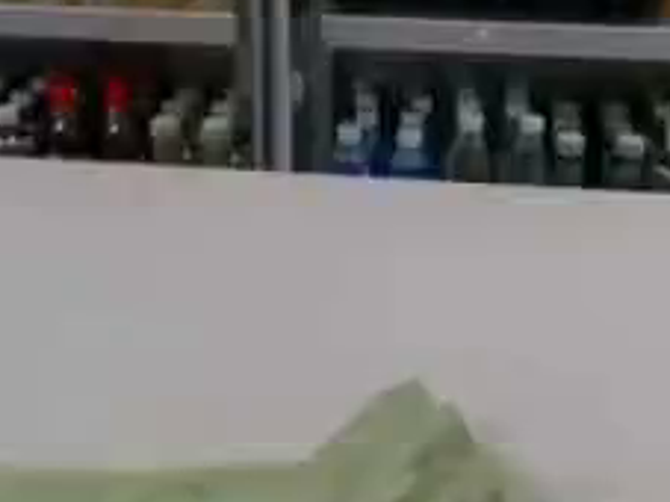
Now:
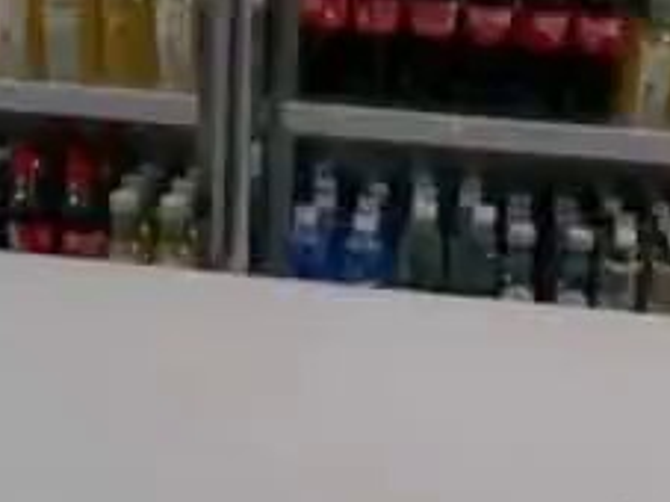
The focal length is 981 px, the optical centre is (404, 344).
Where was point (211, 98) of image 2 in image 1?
[247, 16]
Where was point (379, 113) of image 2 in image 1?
[420, 22]
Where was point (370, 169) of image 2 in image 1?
[413, 83]
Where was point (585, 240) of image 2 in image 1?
[636, 147]
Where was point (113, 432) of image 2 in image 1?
[182, 325]
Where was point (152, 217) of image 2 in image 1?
[193, 142]
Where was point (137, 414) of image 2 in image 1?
[204, 307]
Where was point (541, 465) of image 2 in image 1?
[624, 344]
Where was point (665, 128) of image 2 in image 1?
out of view
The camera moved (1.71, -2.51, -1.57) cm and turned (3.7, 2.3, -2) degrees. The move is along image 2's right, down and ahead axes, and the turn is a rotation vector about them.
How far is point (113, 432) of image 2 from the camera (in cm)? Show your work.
In image 1: (182, 325)
Lens distortion: small
With the camera's turn undone = (182, 325) rotated by (-3.7, -2.3, 2) degrees = (140, 380)
Disparity in y = 380 - 432 = -52 px
Pixels from centre = 380 - 344 = 36 px
Depth = (focal length × move down - pixels from centre × move ahead) / disparity = (981 × (-2.51) - 36 × (-1.57)) / (-52) = (-2462.31 - (-56.52)) / (-52) = -2405.79 / (-52) = 46.3 cm
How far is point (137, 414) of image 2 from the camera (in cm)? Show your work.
In image 1: (204, 307)
Lens distortion: small
With the camera's turn undone = (204, 307) rotated by (-3.7, -2.3, 2) degrees = (163, 363)
Disparity in y = 363 - 414 = -51 px
Pixels from centre = 363 - 344 = 19 px
Depth = (focal length × move down - pixels from centre × move ahead) / disparity = (981 × (-2.51) - 19 × (-1.57)) / (-51) = (-2462.31 - (-29.83)) / (-51) = -2432.48 / (-51) = 47.7 cm
